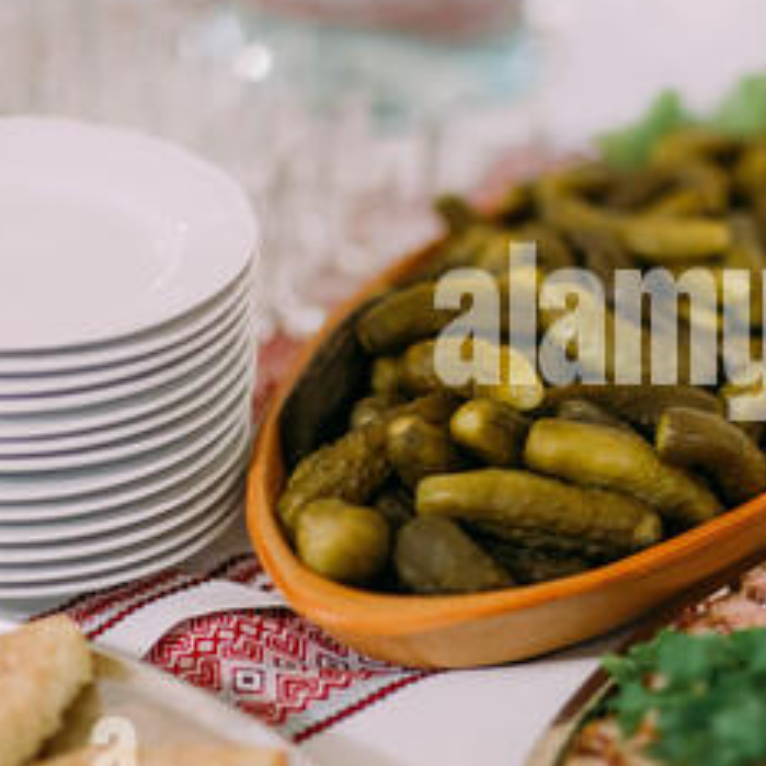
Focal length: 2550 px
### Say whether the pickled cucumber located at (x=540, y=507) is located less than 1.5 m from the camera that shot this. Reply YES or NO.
YES

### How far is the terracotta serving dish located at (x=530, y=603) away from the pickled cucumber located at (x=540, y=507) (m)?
0.036 m

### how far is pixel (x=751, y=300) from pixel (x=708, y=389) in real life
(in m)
0.064 m

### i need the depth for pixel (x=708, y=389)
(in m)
1.026 m

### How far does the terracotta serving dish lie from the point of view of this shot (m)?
0.927 m

